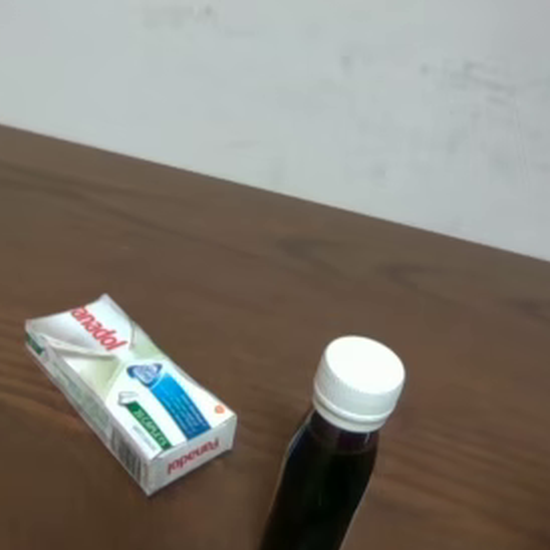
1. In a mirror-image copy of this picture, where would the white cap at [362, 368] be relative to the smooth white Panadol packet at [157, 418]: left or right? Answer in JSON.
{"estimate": "left"}
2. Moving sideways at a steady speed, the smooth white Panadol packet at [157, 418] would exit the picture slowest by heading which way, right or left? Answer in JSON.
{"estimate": "right"}
